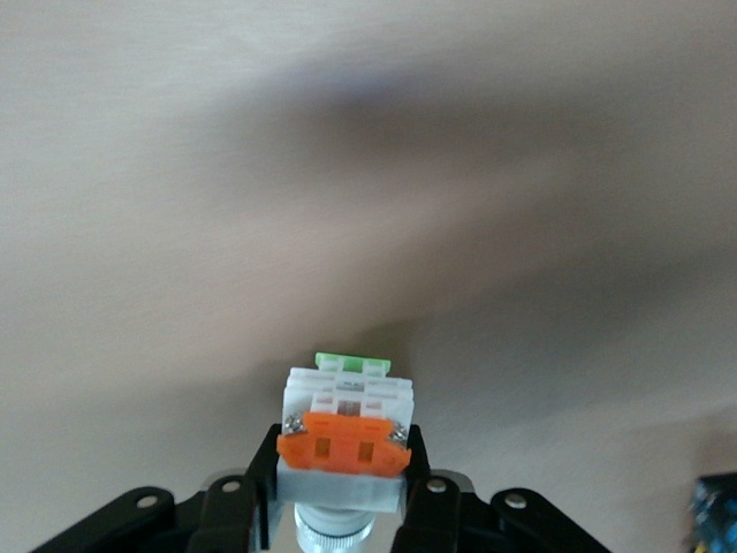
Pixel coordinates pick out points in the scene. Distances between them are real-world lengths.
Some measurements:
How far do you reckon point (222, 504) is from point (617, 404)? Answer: roughly 13.7 cm
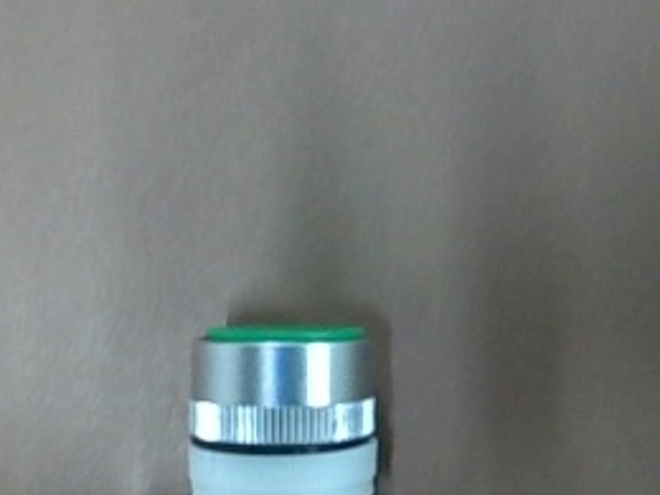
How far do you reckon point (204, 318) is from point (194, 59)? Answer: roughly 4.4 cm
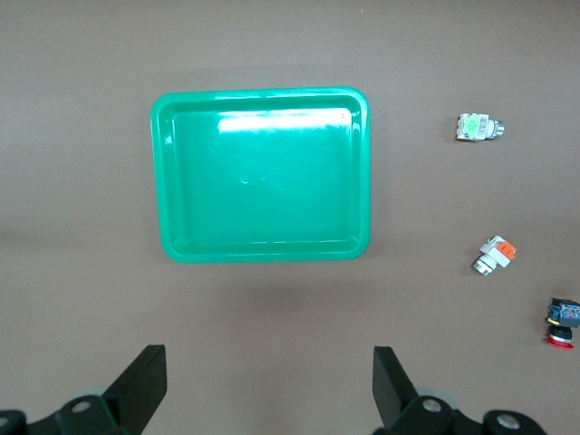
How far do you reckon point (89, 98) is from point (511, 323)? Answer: roughly 79.4 cm
